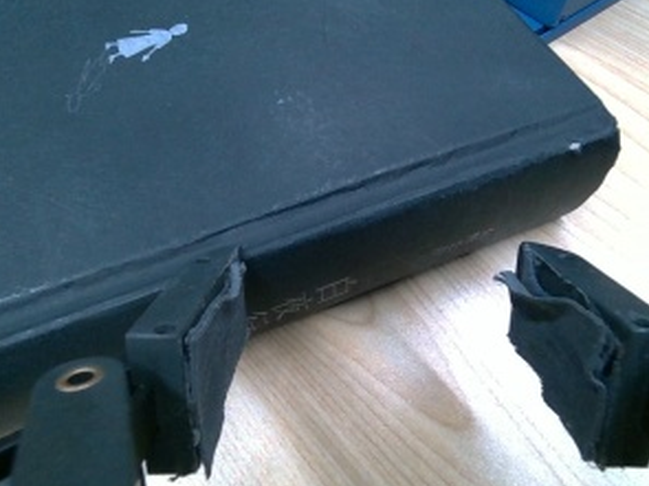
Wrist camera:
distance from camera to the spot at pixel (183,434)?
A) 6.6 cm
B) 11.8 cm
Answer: A) 6.6 cm
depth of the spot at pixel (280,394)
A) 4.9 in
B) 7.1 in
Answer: A) 4.9 in
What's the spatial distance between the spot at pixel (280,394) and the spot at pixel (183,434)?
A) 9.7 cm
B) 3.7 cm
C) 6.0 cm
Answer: C) 6.0 cm
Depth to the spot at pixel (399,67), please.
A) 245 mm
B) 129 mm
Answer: B) 129 mm
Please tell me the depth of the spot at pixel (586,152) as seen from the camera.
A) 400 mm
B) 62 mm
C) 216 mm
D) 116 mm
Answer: D) 116 mm
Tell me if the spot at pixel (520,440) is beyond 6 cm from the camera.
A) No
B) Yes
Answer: B) Yes
